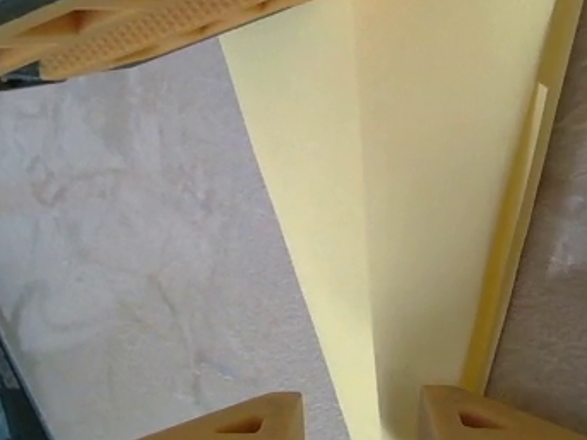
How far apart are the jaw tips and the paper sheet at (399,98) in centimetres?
Approximately 4.6 cm.

